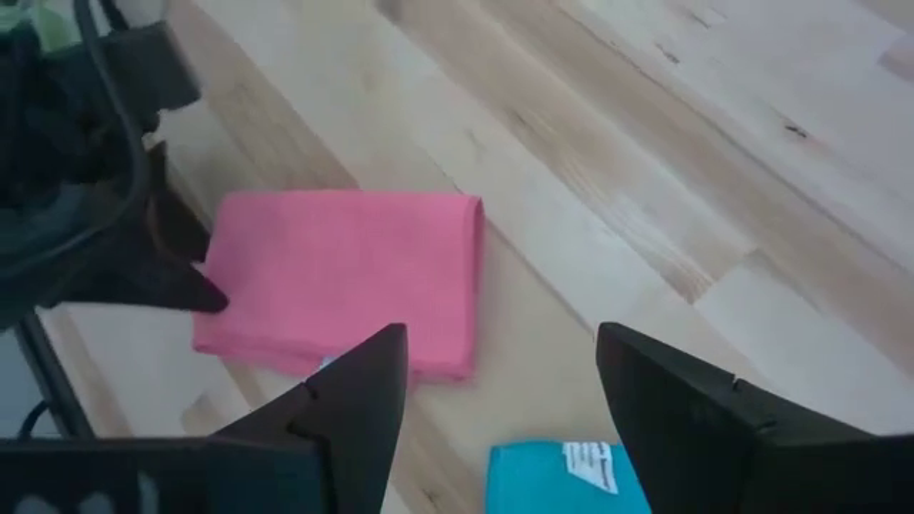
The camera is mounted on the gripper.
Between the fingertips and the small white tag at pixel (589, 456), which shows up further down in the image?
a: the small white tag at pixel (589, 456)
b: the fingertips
a
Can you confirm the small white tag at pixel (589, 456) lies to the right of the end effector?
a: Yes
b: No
a
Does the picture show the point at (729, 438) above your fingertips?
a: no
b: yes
a
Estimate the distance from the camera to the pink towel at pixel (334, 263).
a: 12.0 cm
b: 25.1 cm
b
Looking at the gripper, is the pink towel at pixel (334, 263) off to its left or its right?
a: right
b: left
b
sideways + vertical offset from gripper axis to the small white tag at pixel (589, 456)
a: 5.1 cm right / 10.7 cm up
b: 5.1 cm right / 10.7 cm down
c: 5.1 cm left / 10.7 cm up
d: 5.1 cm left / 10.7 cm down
b
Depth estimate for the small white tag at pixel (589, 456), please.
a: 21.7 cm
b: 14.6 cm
a
